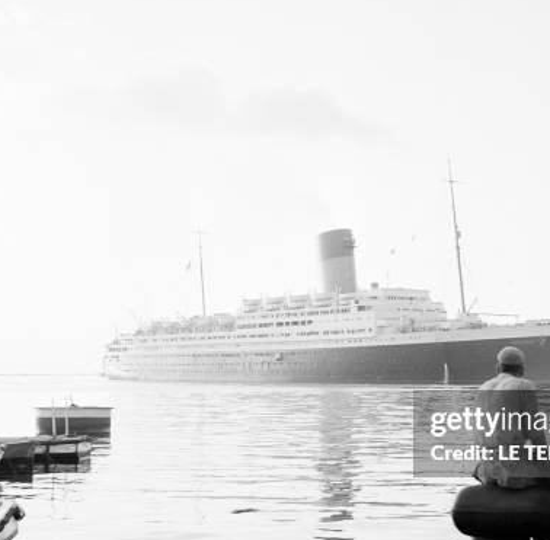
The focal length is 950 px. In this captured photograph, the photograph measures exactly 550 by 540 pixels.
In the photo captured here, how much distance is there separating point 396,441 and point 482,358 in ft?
152

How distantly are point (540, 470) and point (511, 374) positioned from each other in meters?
0.66

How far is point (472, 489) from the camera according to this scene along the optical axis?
609cm

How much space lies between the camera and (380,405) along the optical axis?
158 feet

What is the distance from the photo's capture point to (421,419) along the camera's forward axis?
35220 mm

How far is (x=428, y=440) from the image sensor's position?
28.2 meters

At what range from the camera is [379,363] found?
3112 inches

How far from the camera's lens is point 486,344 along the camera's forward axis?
7129cm

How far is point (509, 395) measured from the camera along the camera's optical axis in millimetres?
6036

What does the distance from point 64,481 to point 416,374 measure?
57672 mm

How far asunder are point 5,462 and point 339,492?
10.9 metres

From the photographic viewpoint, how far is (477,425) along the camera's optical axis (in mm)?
6280

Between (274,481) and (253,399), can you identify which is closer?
(274,481)

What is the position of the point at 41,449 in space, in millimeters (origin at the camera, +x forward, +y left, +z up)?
(24932, 6058, -4672)

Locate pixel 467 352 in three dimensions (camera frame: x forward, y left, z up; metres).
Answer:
(72.11, -14.89, -6.43)

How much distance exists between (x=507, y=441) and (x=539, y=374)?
68756 mm

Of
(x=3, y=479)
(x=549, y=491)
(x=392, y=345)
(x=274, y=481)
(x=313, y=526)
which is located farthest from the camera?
(x=392, y=345)

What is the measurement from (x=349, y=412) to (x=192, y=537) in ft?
97.4

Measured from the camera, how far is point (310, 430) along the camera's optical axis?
31.6m

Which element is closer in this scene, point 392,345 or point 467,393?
point 467,393

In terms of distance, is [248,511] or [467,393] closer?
[248,511]

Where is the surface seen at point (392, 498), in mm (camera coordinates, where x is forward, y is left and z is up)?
(15342, -1921, -3753)

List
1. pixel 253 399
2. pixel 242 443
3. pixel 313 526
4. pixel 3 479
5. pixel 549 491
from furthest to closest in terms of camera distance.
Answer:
pixel 253 399
pixel 242 443
pixel 3 479
pixel 313 526
pixel 549 491
